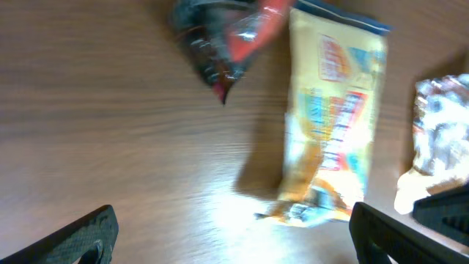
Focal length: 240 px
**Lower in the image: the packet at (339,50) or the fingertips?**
the fingertips

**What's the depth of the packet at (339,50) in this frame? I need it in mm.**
220

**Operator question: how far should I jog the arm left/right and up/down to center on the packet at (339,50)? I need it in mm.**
right by 97, then up by 44

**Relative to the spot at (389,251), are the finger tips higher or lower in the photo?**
higher

